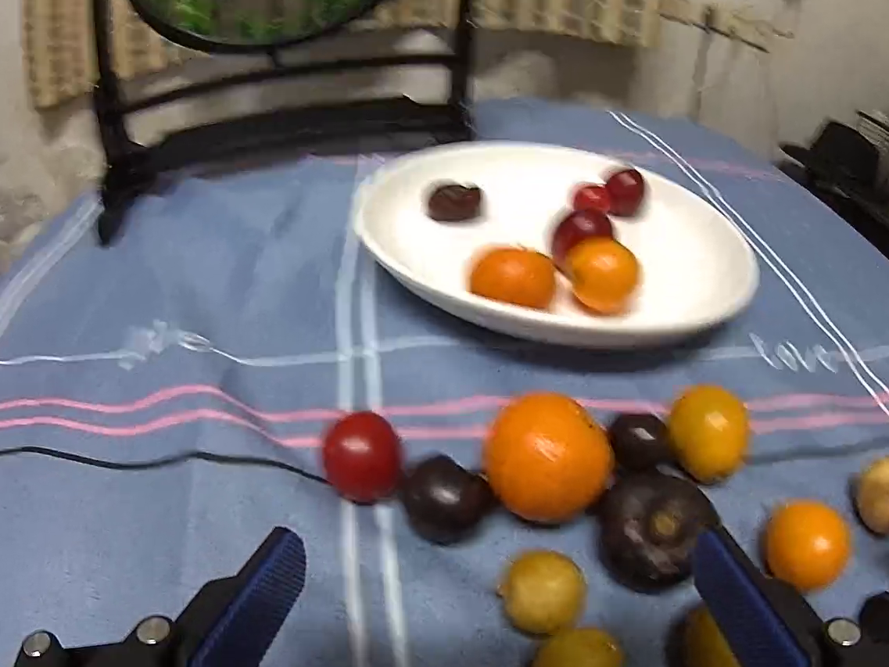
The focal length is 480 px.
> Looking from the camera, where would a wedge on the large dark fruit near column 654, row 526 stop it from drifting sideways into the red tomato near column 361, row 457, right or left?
Left
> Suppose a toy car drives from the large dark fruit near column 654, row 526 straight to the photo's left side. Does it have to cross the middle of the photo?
Yes
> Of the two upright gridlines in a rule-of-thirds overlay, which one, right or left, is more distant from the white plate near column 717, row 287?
Left
